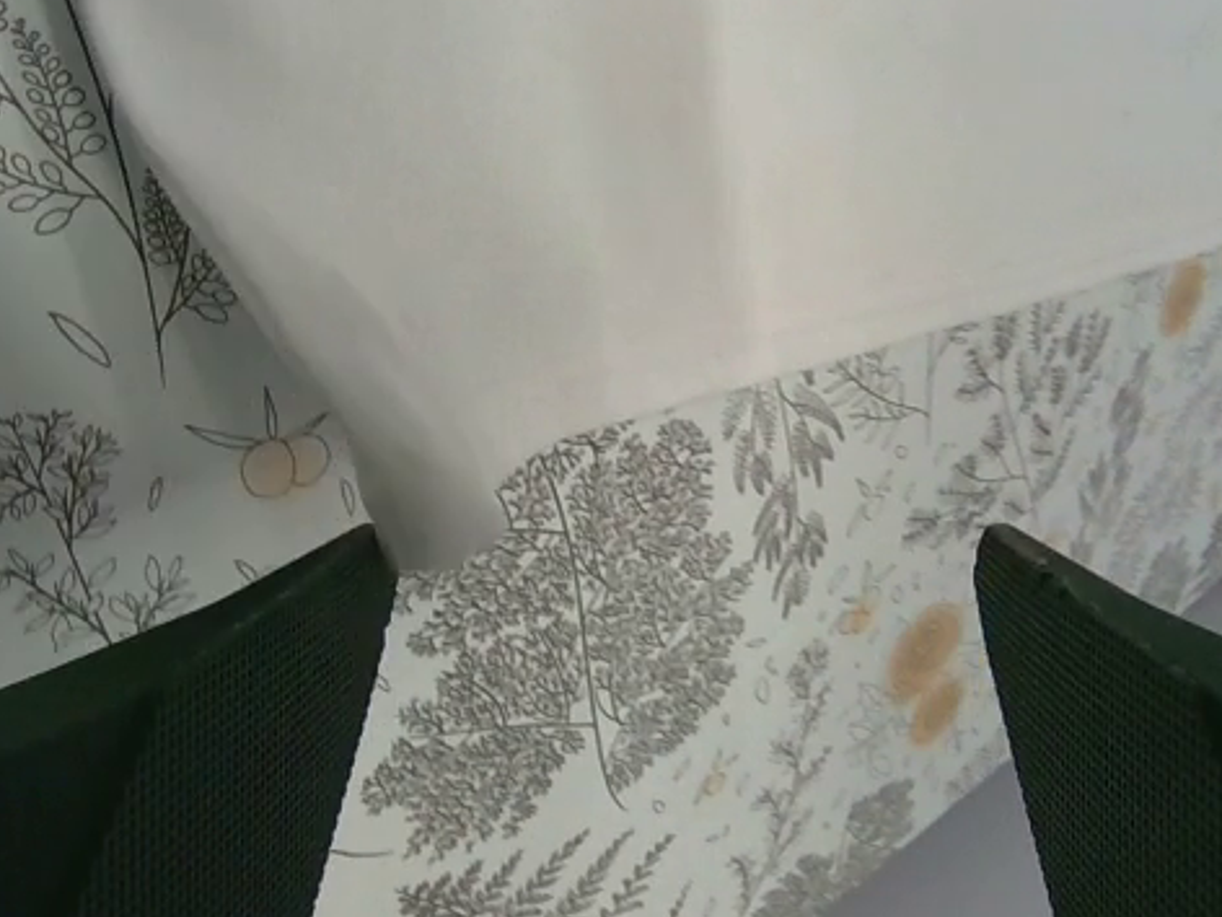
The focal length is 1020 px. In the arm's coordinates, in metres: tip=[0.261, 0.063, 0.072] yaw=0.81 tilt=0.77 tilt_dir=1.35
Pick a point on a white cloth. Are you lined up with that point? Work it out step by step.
White cloth: at (576, 102)
Spot straight below the gripper: (477, 386)
Gap right in the image ≈ 0.024 m
Gap up in the image ≈ 0.049 m
Image right, in the arm's axes = (cos(yaw), sin(yaw)) = (cos(0.81), sin(0.81)) = (0.689, 0.724)
Image up, in the arm's axes = (-sin(yaw), cos(yaw)) = (-0.724, 0.689)
Move = gap right × image right + gap up × image up = 0.024 × (0.689, 0.724) + 0.049 × (-0.724, 0.689) = (-0.019, 0.051) m
New position = tip + move = (0.261, 0.063) + (-0.019, 0.051) = (0.242, 0.114) m
Distance to move = √((-0.019)² + 0.051²) = 0.054 m
Lined up (within 0.02 m)? 0.054 ≥ 0.02, so no
